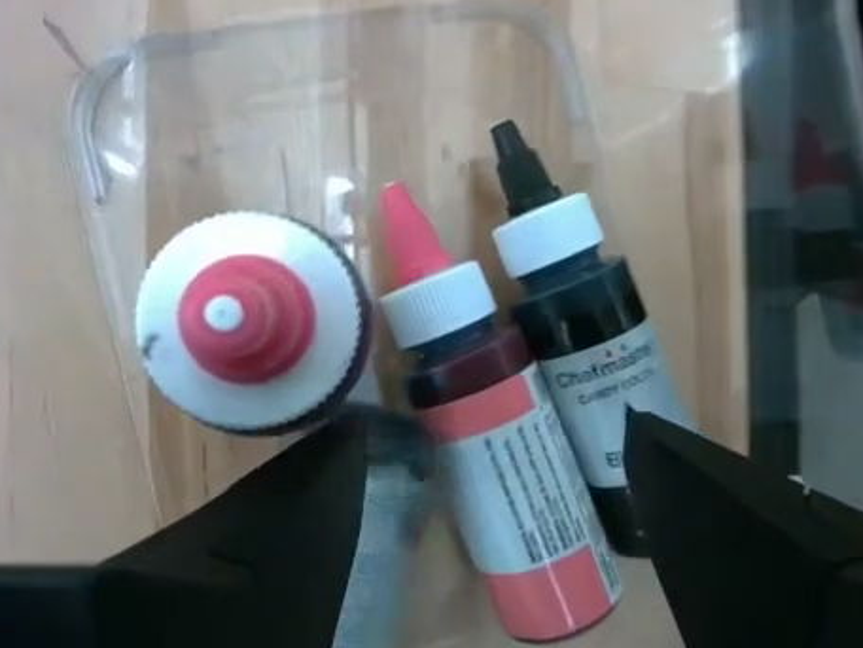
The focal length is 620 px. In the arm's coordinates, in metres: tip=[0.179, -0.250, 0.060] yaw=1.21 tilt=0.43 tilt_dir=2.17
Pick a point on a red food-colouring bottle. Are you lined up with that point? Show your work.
Red food-colouring bottle: at (489, 463)
Where the gripper would land: (460, 414)
Error right in the image ~ 0.008 m
Error up in the image ~ -0.012 m
Image right, in the arm's axes = (cos(yaw), sin(yaw)) = (cos(1.21), sin(1.21)) = (0.353, 0.936)
Image up, in the arm's axes = (-sin(yaw), cos(yaw)) = (-0.936, 0.353)
Move = error right * image right + error up * image up = 0.008 * (0.353, 0.936) + (-0.012) * (-0.936, 0.353) = (0.014, 0.003) m
Goal = tip + move = (0.179, -0.250) + (0.014, 0.003) = (0.193, -0.247) m
Length of the move = sqrt(0.014**2 + 0.003**2) = 0.014 m
Lined up (within 0.02 m)? 0.014 < 0.02, so yes
